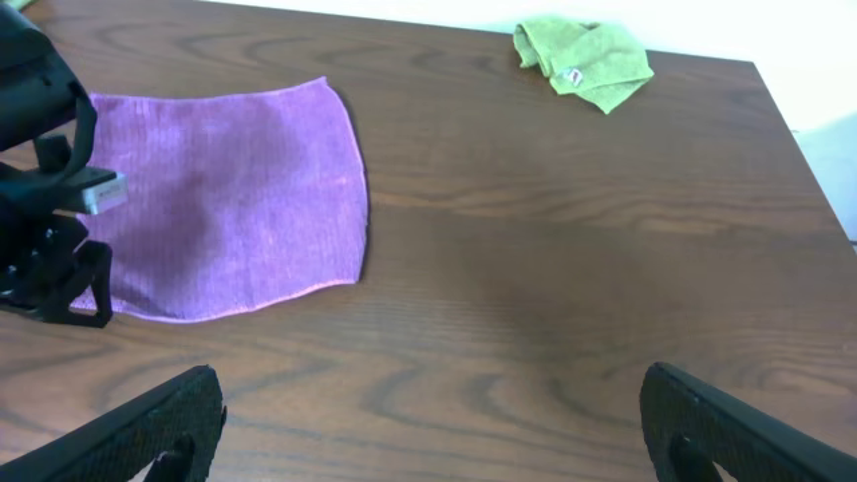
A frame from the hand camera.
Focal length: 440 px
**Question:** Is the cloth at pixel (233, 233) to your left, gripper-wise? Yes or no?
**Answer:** Yes

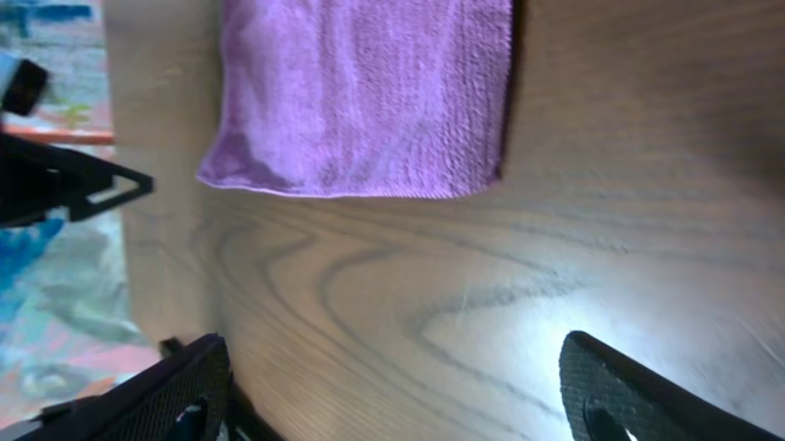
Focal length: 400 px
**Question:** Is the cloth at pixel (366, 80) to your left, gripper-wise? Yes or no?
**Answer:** Yes

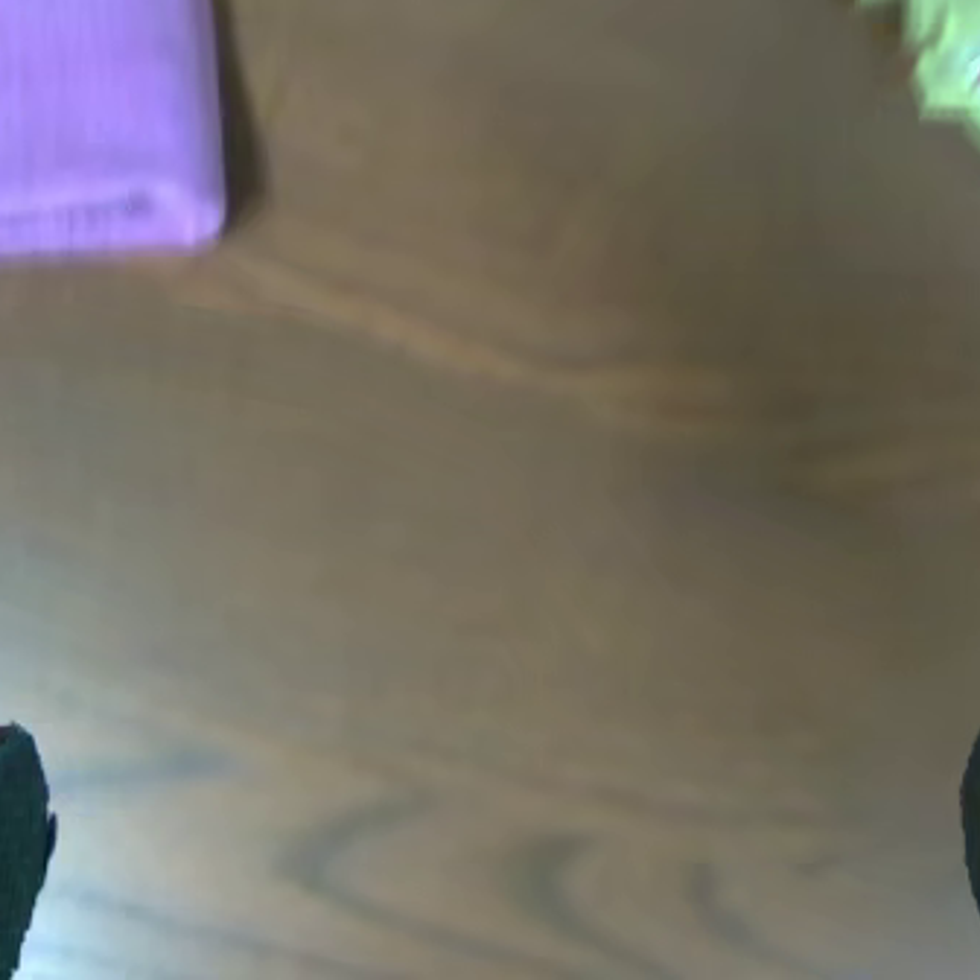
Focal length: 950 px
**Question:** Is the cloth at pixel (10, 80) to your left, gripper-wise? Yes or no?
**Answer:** Yes

